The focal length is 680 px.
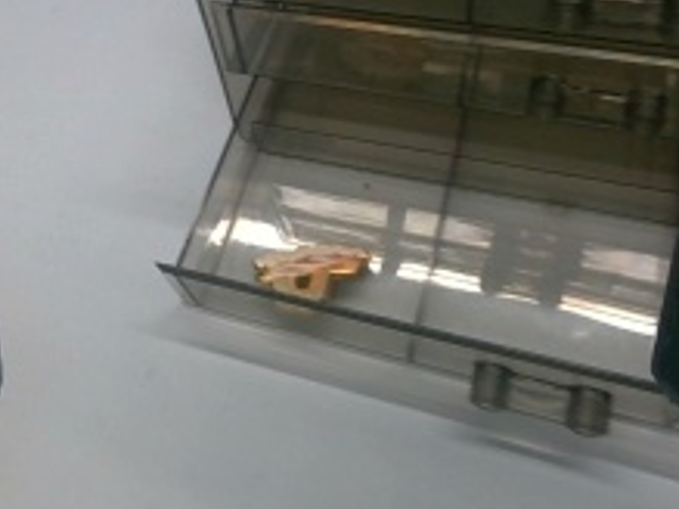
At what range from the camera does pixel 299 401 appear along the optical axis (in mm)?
211

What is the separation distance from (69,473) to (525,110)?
0.577 ft

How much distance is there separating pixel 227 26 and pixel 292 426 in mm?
125

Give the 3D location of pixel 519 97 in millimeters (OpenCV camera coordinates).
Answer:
(52, -46, 201)

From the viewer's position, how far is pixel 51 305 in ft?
0.758

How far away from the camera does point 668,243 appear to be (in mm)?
226

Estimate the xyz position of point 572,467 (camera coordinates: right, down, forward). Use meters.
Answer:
(0.063, 0.058, 0.198)

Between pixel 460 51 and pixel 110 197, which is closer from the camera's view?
pixel 460 51

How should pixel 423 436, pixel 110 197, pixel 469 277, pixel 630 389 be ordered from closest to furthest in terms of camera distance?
pixel 630 389, pixel 423 436, pixel 469 277, pixel 110 197

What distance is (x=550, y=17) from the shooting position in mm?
175

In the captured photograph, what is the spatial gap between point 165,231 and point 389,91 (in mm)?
95

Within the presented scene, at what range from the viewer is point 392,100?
0.258 metres

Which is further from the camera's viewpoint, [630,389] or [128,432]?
[128,432]

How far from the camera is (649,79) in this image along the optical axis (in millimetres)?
182

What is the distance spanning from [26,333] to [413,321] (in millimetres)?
132

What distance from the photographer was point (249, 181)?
0.249 meters

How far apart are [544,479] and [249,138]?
151mm

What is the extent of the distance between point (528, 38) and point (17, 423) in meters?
0.193

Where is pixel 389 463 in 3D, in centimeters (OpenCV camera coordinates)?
(1.3, 6.0, 20.0)

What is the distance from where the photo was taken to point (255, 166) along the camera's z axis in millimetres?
251

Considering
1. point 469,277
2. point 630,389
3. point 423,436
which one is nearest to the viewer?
point 630,389

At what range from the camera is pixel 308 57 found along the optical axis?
8.29 inches
